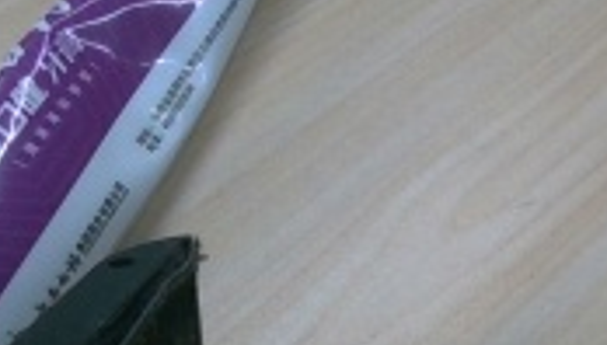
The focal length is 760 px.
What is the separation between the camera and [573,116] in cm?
18.4

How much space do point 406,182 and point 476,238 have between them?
0.021 metres

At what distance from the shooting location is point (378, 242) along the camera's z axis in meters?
0.163

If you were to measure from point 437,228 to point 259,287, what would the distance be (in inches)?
1.61

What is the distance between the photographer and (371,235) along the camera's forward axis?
0.538ft

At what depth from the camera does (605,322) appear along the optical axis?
150 mm

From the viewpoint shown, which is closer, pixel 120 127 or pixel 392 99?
pixel 120 127

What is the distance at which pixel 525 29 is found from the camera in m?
0.203

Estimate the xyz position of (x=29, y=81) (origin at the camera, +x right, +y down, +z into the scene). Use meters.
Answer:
(-0.052, -0.017, 0.156)

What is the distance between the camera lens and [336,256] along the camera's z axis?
0.161 metres

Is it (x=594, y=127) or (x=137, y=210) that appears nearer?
(x=137, y=210)

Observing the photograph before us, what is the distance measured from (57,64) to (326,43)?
6.8cm

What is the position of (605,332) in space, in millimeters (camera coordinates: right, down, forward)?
(63, 33, 148)

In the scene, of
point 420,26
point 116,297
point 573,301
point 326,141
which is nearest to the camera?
point 116,297

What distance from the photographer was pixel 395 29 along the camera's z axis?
0.667ft

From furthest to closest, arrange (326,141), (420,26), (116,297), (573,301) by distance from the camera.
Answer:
(420,26), (326,141), (573,301), (116,297)

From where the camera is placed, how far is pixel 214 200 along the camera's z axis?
0.170 m

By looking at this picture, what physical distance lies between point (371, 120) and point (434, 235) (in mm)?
35

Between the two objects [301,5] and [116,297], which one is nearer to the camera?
[116,297]

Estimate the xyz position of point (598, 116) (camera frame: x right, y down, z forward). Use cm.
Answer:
(7.5, -1.4, 18.4)

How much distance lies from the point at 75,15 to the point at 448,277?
0.095m

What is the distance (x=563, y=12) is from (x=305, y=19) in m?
0.072

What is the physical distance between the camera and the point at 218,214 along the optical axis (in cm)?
16.8
